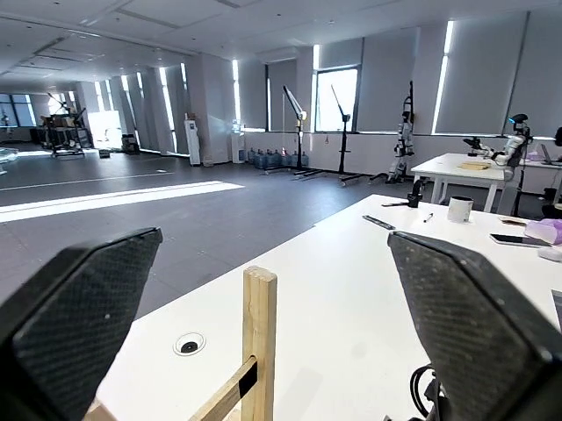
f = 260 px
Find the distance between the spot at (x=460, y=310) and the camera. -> 61 mm
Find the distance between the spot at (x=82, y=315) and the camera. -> 60 mm
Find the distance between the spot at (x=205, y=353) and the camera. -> 469 mm
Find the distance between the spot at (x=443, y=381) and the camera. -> 68 mm
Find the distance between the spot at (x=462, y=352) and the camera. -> 60 mm
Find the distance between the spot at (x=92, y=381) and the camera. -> 64 mm
